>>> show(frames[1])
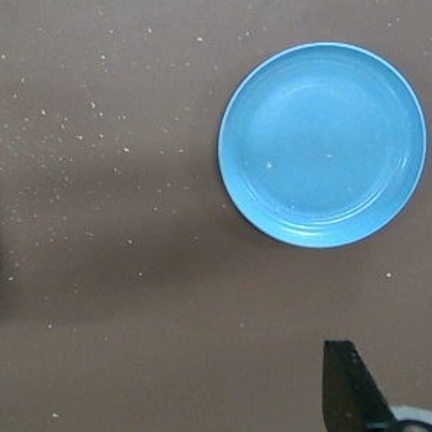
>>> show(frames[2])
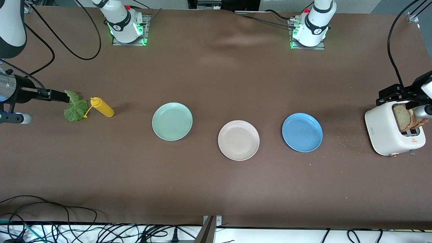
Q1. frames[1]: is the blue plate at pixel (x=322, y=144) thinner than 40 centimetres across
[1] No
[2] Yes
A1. 2

